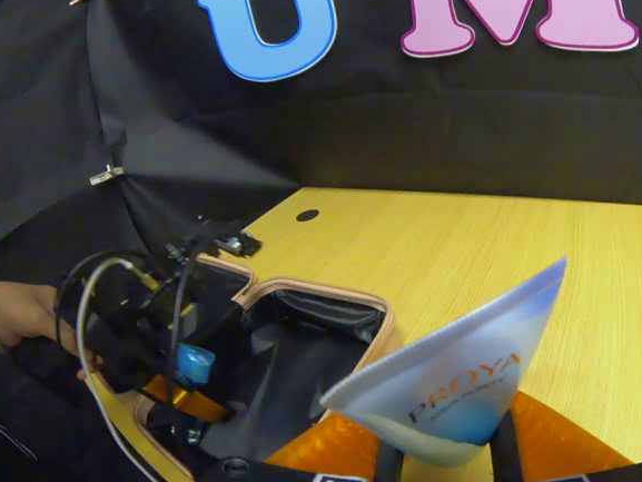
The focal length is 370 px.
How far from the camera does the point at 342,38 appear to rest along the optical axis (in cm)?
55.4

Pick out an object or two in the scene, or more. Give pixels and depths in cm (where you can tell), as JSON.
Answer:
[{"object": "blue cap", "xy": [195, 364]}, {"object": "suitcase", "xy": [306, 313], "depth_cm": 50.5}, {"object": "pale blue-and-white tube", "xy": [456, 374], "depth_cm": 7.9}]

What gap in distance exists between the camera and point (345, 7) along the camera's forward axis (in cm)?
50.5

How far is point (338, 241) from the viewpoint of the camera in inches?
28.11

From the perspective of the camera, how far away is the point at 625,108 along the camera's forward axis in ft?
1.200

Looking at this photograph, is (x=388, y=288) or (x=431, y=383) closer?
(x=431, y=383)

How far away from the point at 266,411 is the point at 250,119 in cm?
71.5

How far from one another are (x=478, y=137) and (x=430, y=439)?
2.007 feet

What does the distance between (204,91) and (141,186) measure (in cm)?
32.4

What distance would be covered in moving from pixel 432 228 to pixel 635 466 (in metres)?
0.618

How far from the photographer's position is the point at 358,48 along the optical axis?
55.5 centimetres

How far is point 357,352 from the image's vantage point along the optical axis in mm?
439

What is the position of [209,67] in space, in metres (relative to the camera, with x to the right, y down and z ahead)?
(-0.311, -0.460, 0.759)

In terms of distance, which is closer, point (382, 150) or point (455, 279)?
point (455, 279)

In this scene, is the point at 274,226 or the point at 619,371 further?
the point at 274,226

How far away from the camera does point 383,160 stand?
0.734 m

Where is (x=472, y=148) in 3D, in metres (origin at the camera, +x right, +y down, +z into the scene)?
(0.271, -0.197, 0.595)

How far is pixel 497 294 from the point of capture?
0.443m
